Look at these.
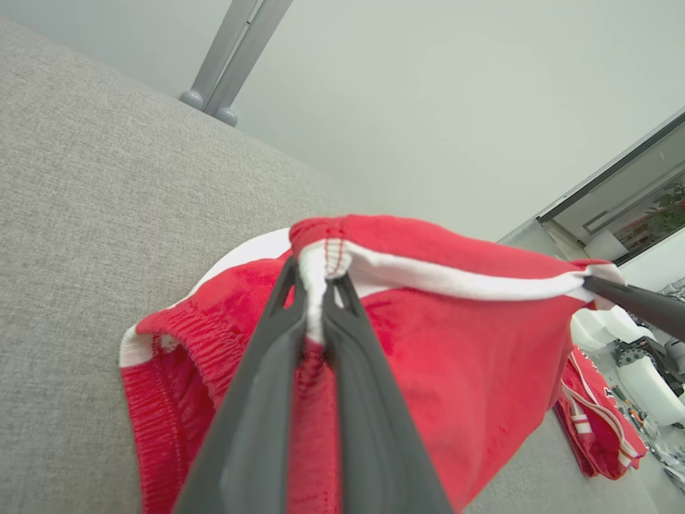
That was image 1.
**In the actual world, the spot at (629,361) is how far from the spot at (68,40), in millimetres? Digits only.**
2991

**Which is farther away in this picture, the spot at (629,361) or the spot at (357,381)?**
spot at (629,361)

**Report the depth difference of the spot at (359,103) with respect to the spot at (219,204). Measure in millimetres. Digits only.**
447

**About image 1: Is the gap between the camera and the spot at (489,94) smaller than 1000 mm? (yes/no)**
yes

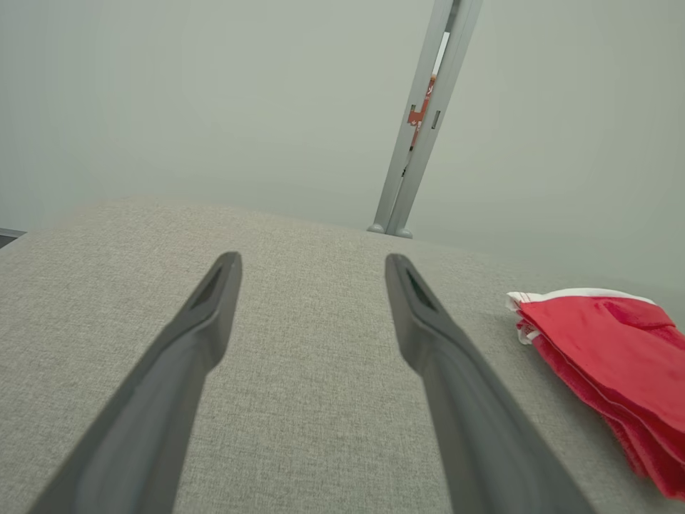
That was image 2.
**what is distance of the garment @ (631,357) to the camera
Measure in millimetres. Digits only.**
269

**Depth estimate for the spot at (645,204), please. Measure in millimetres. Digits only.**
814

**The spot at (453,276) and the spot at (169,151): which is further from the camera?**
spot at (169,151)

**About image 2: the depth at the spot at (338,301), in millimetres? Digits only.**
312

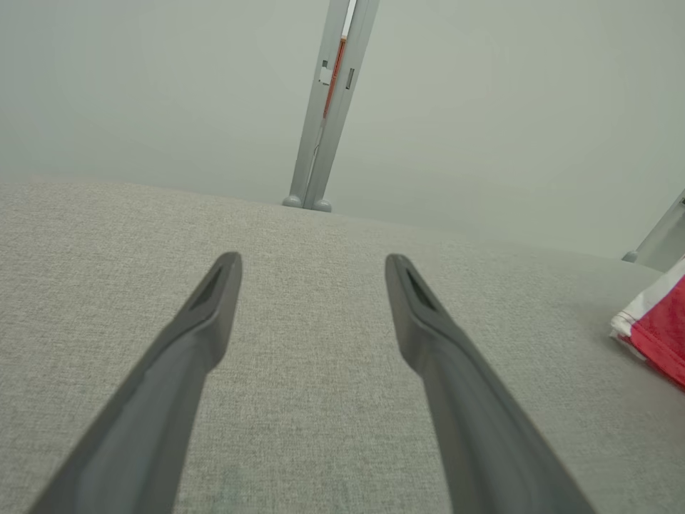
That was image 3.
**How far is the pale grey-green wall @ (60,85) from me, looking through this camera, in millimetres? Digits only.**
506

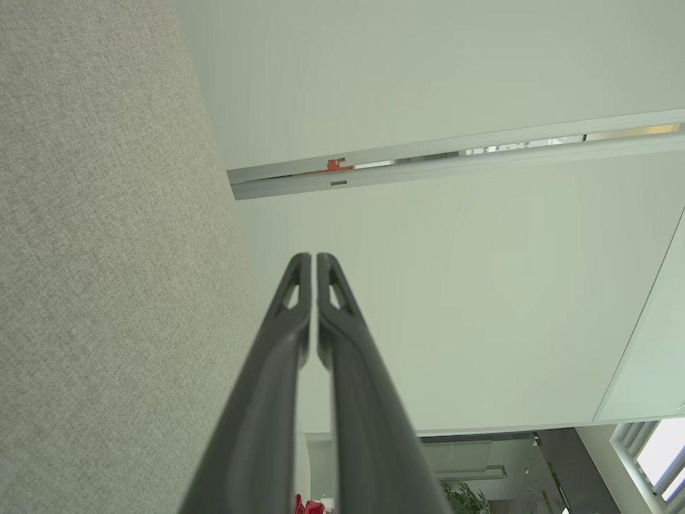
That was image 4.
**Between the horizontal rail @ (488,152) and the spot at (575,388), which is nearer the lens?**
horizontal rail @ (488,152)

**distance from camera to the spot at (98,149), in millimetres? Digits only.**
185

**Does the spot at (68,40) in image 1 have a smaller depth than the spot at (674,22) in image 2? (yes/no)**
yes

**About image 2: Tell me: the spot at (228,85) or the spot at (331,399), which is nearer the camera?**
spot at (331,399)

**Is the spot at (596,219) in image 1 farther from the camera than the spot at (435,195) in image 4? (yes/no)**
yes

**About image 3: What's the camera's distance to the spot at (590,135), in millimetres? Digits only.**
805

